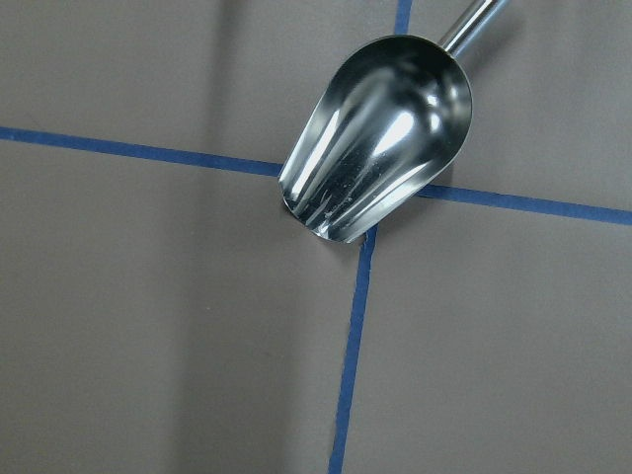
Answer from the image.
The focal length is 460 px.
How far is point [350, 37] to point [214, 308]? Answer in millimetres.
228 mm

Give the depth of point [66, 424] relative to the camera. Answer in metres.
0.353 m

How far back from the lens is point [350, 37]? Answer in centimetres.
34.1 cm

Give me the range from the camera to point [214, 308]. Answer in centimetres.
34.7 cm

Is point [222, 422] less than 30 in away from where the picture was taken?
yes

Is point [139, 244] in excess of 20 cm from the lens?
yes

